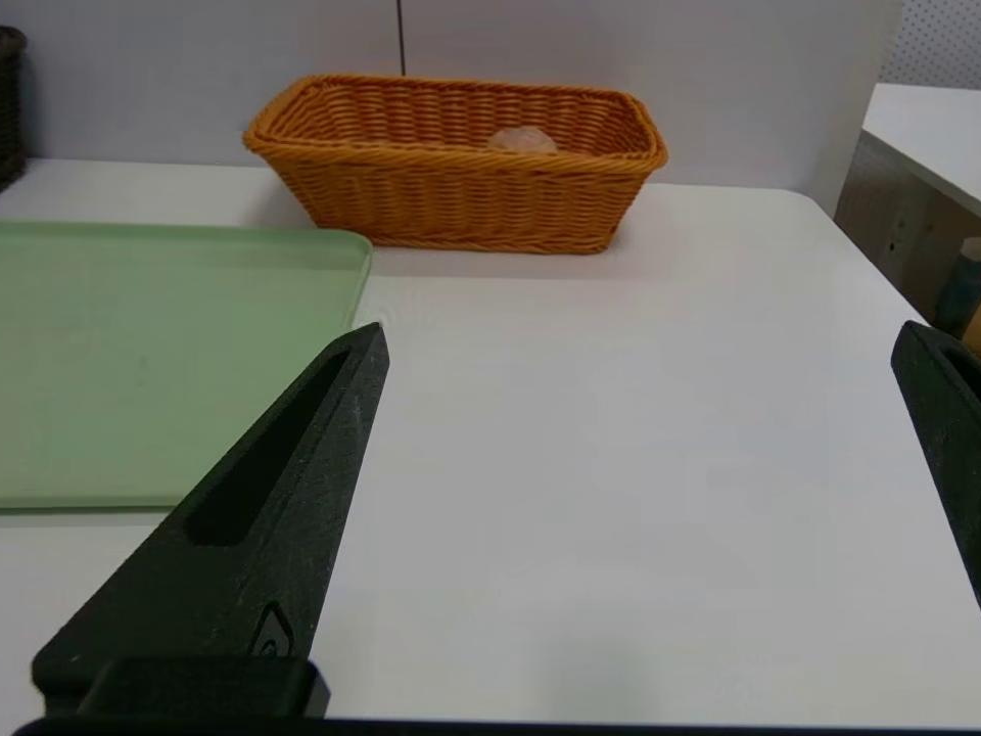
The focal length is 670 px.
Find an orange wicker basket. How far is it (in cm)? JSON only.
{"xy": [455, 192], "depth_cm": 47.0}
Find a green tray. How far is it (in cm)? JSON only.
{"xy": [119, 335], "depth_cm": 38.8}
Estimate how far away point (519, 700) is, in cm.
23.6
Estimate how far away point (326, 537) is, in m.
0.092
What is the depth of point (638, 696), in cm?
24.0
